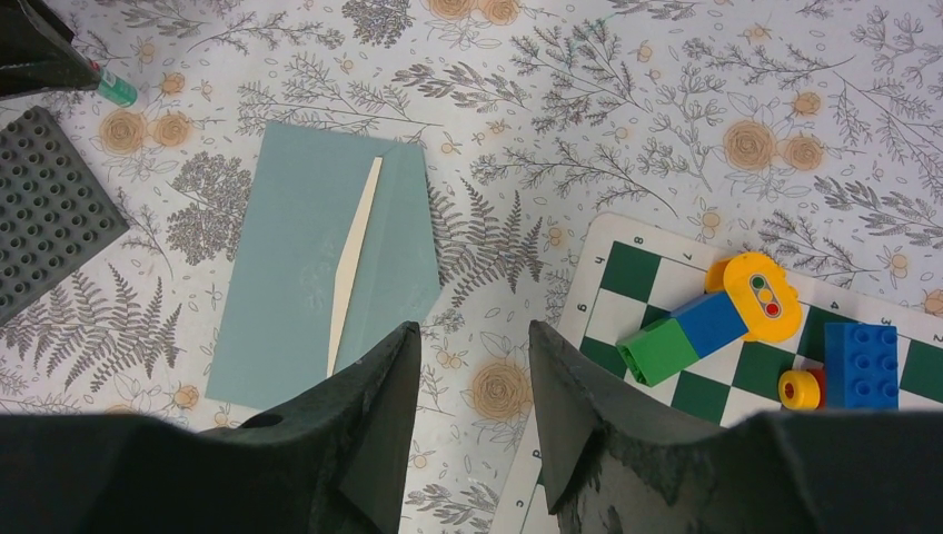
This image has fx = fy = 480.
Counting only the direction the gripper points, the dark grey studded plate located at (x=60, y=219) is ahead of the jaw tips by 0.189 meters.
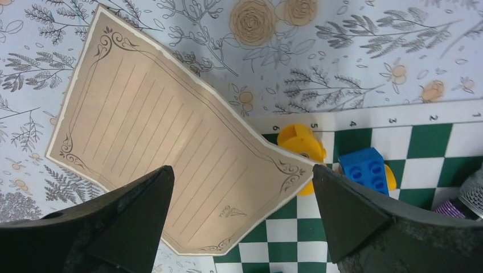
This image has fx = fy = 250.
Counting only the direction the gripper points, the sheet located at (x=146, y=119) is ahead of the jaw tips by 0.093 meters.
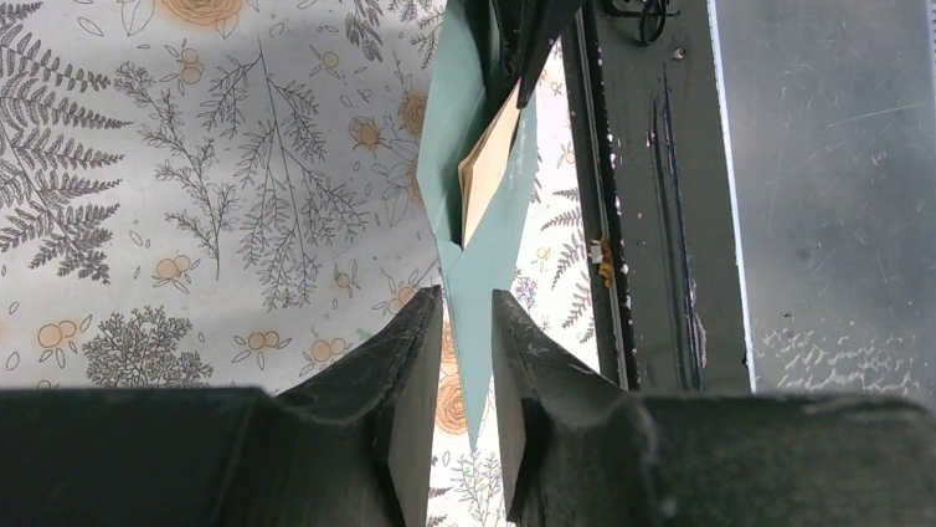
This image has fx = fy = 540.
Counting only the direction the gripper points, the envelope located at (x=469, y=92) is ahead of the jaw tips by 0.092 meters.
